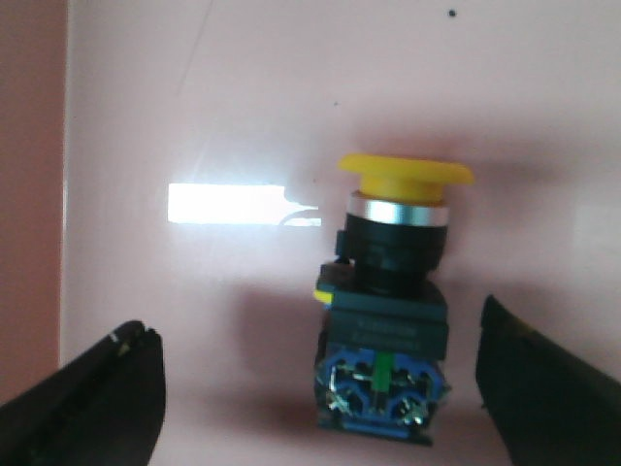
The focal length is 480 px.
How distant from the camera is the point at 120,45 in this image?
14.5cm

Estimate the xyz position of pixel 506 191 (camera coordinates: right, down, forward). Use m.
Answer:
(0.058, -0.009, 0.139)

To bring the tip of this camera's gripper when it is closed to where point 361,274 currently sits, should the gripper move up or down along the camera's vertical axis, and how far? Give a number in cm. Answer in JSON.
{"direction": "up", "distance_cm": 1.9}

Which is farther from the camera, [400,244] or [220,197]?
[220,197]

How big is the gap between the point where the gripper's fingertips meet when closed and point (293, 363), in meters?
0.037

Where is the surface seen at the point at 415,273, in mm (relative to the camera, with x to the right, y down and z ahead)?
(26, 12, 116)

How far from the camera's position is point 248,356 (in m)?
0.152

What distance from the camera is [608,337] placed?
14.0 cm

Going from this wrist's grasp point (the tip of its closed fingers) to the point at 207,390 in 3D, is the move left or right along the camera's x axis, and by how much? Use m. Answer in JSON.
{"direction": "left", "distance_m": 0.035}

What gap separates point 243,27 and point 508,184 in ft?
0.299

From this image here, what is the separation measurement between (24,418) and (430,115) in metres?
0.119

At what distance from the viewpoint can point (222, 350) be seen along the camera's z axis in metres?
0.153

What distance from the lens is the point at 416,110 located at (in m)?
0.139

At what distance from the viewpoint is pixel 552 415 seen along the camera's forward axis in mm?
84

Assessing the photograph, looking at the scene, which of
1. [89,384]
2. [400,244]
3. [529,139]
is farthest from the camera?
[529,139]

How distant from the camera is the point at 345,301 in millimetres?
113

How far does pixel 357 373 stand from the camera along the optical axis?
0.382 feet

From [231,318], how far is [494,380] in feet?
0.262

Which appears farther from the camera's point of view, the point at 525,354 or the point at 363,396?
the point at 363,396

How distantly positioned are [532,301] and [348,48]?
0.299ft

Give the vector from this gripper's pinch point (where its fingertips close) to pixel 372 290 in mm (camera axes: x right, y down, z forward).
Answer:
(13, -15, -1)

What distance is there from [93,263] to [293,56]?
90mm

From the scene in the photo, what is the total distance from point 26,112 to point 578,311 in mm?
168

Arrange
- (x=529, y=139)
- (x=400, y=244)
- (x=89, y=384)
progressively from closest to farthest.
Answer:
1. (x=89, y=384)
2. (x=400, y=244)
3. (x=529, y=139)

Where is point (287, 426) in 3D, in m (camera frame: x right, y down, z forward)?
(-0.006, 0.065, 0.152)

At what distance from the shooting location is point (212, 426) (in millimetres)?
155

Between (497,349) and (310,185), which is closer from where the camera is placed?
(497,349)
